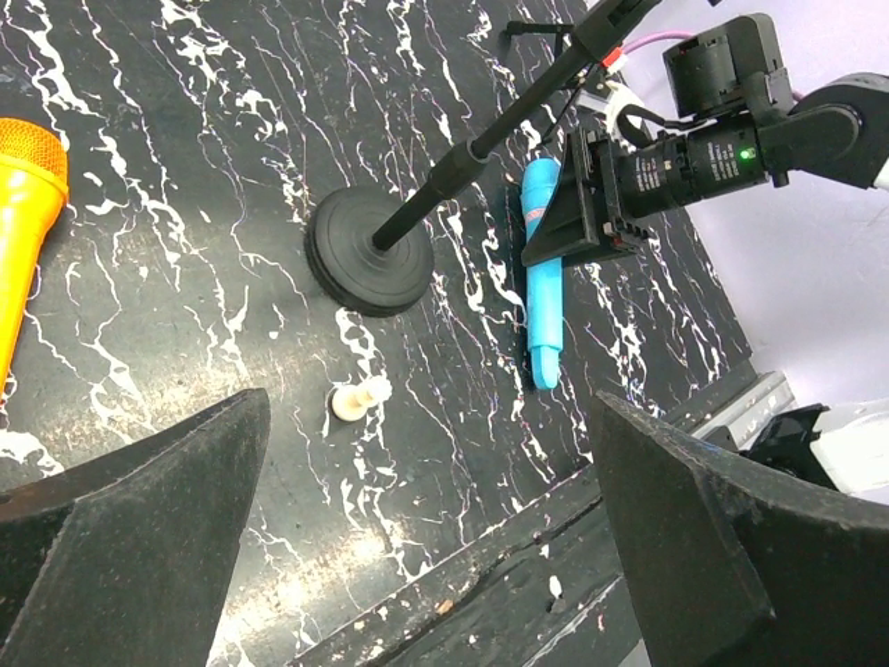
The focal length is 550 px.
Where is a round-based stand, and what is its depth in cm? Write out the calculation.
Position in the image: (378, 284)
Edge pixels: (322, 203), (416, 302)
Apparent size = √((416 − 322)² + (302 − 203)²) = 137 px
Physical size ≈ 10.5 cm
Distance from the camera = focal length × physical size / apparent size = 550 × 10.5 / 137 = 42.2 cm
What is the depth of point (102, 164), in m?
0.35
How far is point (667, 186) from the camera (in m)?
0.44
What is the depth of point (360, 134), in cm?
47.7
